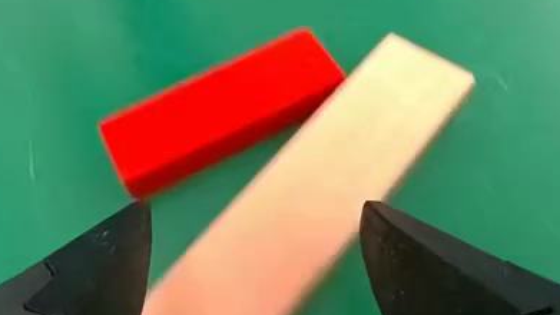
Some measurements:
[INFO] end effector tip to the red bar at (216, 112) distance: 0.045 meters
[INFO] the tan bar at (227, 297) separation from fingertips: 0.019 meters
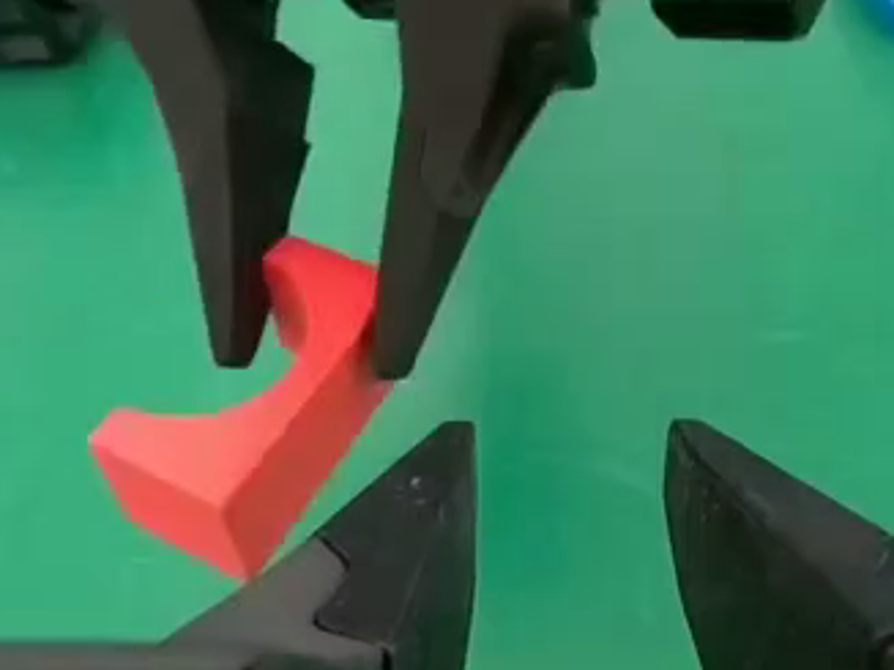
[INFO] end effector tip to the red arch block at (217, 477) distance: 0.071 meters
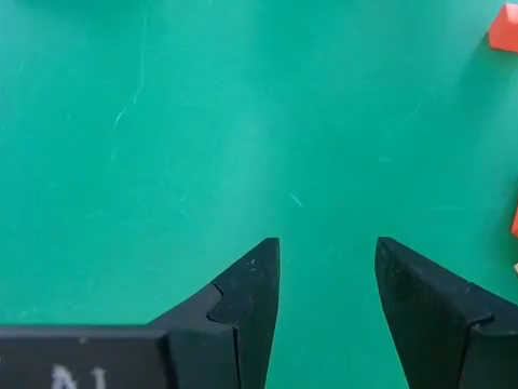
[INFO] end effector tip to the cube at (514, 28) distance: 0.342 meters
